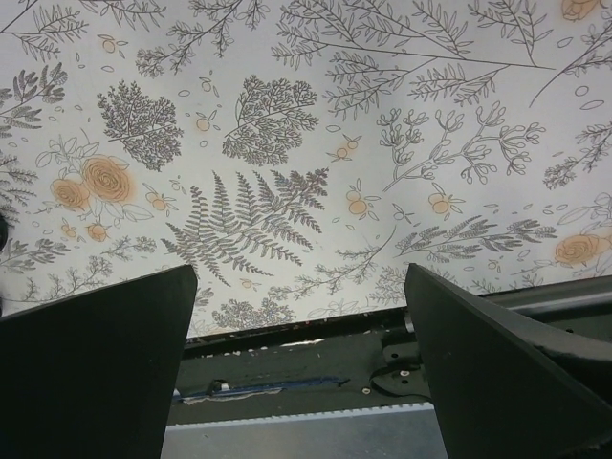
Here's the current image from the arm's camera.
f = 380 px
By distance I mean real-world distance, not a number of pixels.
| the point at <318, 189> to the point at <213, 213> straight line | 8.6 centimetres |
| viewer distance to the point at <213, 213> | 29.4 centimetres |
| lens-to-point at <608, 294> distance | 27.9 centimetres |
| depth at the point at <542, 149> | 23.2 centimetres |
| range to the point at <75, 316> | 7.8 centimetres |
